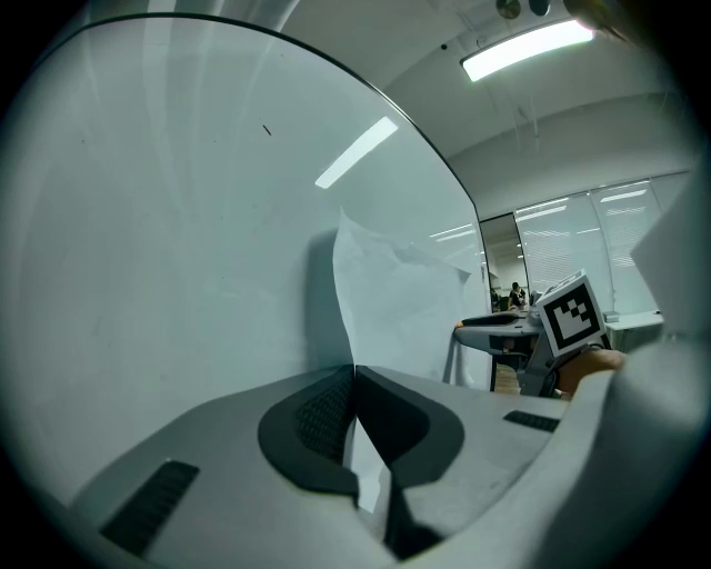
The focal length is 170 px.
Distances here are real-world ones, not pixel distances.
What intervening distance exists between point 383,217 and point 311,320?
4.51 inches

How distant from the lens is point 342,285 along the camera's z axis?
0.125 meters

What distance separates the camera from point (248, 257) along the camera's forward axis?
0.248 ft

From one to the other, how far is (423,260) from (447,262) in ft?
0.277

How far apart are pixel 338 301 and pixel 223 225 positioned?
0.083 meters

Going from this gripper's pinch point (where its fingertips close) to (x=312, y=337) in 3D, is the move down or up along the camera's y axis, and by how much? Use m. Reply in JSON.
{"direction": "up", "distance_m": 0.022}

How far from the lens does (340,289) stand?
12.4cm

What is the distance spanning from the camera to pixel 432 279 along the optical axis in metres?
0.197

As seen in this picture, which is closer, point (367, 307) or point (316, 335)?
point (316, 335)

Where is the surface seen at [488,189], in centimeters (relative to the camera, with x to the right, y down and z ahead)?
(205.1, -147.1, 199.2)

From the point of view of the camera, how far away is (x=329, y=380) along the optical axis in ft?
0.277

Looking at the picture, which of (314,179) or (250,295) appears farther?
(314,179)

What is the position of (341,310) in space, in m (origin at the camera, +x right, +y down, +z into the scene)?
(-0.010, 0.019, 0.121)

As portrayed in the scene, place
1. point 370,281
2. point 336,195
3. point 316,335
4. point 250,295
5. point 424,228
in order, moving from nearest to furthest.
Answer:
point 250,295
point 316,335
point 336,195
point 370,281
point 424,228

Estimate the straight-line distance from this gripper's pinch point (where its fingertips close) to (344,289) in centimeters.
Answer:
5.4

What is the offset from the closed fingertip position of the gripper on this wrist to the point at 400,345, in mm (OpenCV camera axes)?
(34, 4, 39)

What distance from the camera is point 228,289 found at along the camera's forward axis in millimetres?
68

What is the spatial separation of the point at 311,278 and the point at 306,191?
5.9 centimetres

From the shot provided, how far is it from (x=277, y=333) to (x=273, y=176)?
94 mm

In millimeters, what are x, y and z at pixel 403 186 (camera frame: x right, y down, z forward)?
(60, -123, 188)

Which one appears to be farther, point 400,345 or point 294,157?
point 400,345

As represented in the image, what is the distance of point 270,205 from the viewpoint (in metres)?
0.085

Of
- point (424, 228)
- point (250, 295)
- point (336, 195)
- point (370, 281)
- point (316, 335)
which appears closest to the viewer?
point (250, 295)

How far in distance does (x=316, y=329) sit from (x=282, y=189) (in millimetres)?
88

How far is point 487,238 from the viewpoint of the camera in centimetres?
229.3

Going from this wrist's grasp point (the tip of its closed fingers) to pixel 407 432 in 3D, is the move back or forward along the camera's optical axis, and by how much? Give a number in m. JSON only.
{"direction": "back", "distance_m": 0.051}

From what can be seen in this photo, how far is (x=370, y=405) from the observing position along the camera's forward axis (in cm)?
8.5
